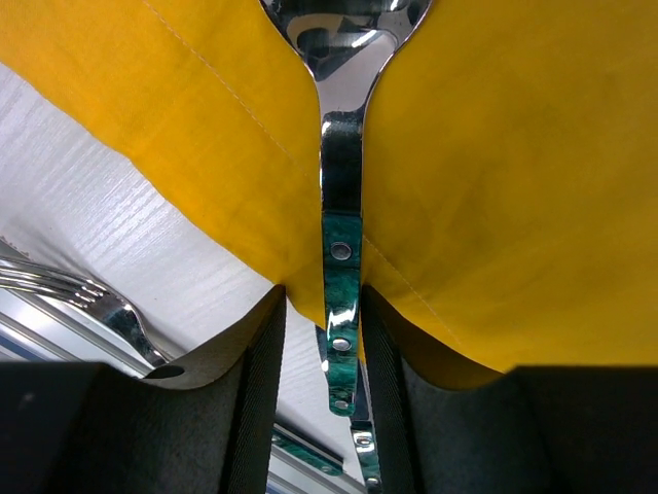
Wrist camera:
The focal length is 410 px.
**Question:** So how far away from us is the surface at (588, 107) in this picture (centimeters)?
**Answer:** I'd say 9.3 cm.

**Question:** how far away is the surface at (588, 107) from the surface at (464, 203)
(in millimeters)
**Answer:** ~37 mm

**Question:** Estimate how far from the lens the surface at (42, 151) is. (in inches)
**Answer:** It's 5.1 in away.

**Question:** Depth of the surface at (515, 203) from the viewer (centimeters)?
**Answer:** It's 11.2 cm away.

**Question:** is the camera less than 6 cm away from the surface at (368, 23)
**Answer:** Nope.

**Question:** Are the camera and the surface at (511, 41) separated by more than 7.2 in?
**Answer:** Nope.

